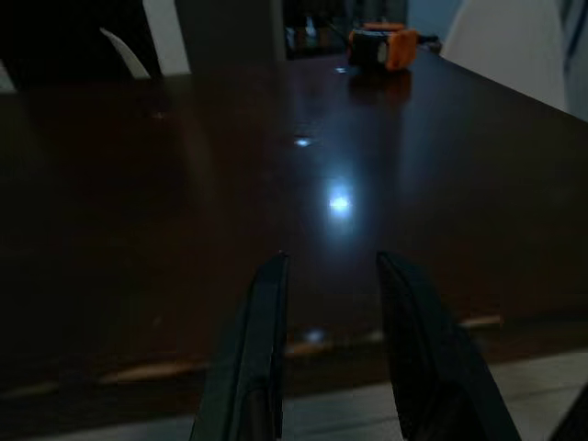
Of the spot at pixel (398, 312) and the spot at pixel (318, 162), the camera is farther from the spot at pixel (318, 162).
Between the spot at pixel (412, 332) and the spot at pixel (406, 41), the one lying at greater depth is the spot at pixel (406, 41).
Of the spot at pixel (462, 220) and the spot at pixel (277, 348), the camera is closer to the spot at pixel (277, 348).
